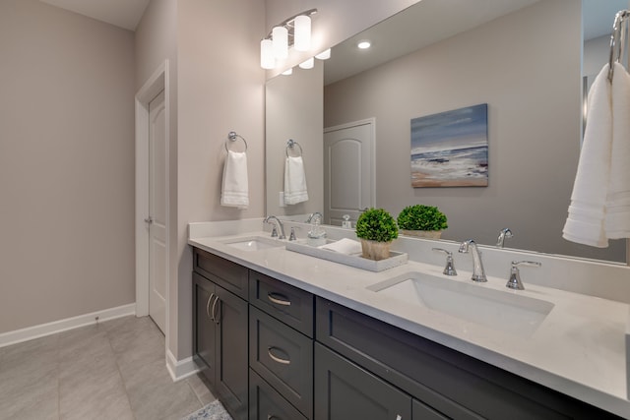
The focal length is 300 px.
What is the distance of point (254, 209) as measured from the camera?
7.42 ft

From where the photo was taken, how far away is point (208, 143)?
1.98 m

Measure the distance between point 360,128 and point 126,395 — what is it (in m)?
2.02

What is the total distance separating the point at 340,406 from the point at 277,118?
1829mm

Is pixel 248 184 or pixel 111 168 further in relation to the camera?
pixel 111 168

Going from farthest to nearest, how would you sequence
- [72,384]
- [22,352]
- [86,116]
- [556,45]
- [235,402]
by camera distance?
[86,116] > [22,352] > [72,384] > [235,402] > [556,45]

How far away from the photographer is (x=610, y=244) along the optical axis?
2.93 feet

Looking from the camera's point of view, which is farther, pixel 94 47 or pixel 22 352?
pixel 94 47

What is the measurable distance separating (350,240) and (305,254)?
24 centimetres

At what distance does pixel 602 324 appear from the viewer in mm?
712

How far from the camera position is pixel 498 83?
1.12 m

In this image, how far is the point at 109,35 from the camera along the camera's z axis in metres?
2.72

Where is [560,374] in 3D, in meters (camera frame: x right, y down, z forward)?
(0.41, 0.28, 0.51)

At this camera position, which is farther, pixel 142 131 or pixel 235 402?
pixel 142 131

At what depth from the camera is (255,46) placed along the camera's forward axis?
2.20m

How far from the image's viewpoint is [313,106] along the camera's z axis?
1.90 meters

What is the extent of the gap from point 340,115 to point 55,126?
241cm

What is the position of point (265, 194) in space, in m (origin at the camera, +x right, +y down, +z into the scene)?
(-0.38, -0.12, 2.30)

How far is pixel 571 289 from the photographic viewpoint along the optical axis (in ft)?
3.06

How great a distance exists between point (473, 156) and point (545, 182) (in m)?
0.26

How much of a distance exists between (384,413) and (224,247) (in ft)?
3.77

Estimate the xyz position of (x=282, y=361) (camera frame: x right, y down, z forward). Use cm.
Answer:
(-13, 58, 114)

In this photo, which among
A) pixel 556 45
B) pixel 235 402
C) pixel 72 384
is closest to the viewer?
pixel 556 45
